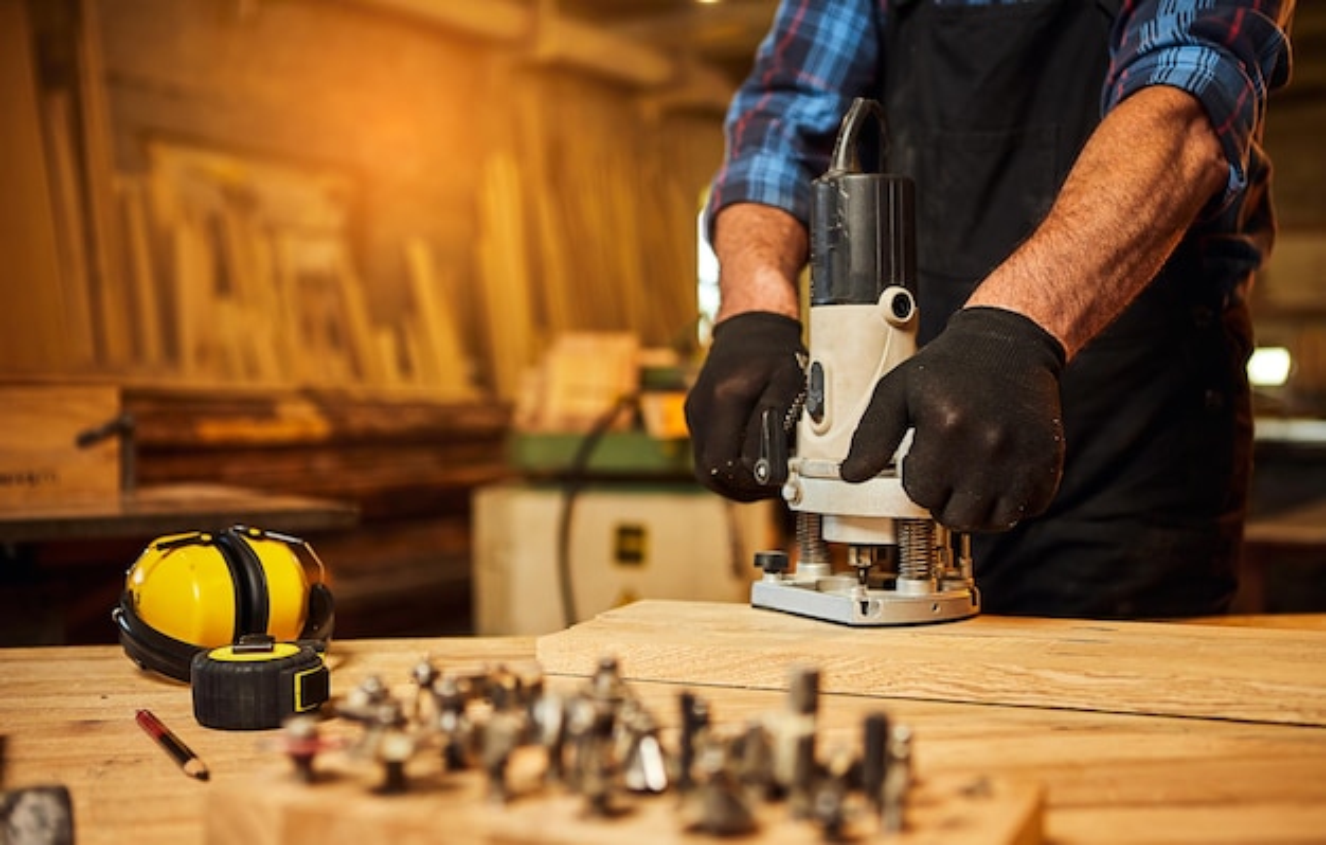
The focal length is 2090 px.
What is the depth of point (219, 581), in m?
1.205
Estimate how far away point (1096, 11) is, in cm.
143.9
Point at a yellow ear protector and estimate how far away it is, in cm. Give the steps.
Location: (221, 596)
Edges: (113, 615), (325, 579)
Span in the image = √((325 - 113)² + (615 - 579)²) = 215 px
Physical span ≈ 12.4 cm
Depth = focal length · physical span / span in the image = 2090 · 12.4 / 215 = 120.5 cm
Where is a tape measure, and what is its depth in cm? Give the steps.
Location: (257, 682)
Edges: (193, 693), (329, 674)
Span in the image = √((329 - 193)² + (693 - 674)²) = 137 px
Physical span ≈ 7.3 cm
Depth = focal length · physical span / span in the image = 2090 · 7.3 / 137 = 111.4 cm
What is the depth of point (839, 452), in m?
1.235
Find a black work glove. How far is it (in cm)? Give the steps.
Location: (971, 422)
Edges: (920, 505), (1032, 322)
Span in the image = √((1032 - 920)² + (505 - 322)²) = 215 px
Physical span ≈ 12.1 cm
Depth = focal length · physical span / span in the image = 2090 · 12.1 / 215 = 117.6 cm
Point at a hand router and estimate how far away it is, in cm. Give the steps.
Location: (835, 405)
Edges: (852, 104), (865, 625)
Span in the image = √((865 - 852)² + (625 - 104)²) = 521 px
Physical span ≈ 30.8 cm
Depth = focal length · physical span / span in the image = 2090 · 30.8 / 521 = 123.6 cm
